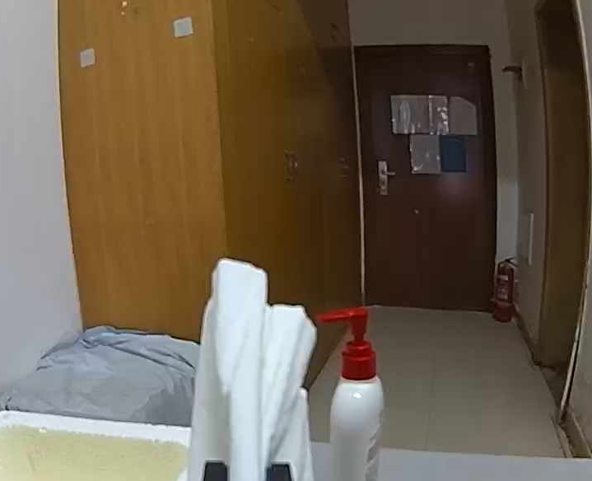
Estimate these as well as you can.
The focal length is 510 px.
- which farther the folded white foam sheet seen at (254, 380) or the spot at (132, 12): The spot at (132, 12).
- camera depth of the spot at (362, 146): 3.85 m.
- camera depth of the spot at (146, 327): 1.60 m.
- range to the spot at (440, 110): 3.65 m.
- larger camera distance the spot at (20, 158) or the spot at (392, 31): The spot at (392, 31).
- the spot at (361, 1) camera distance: 3.70 m.
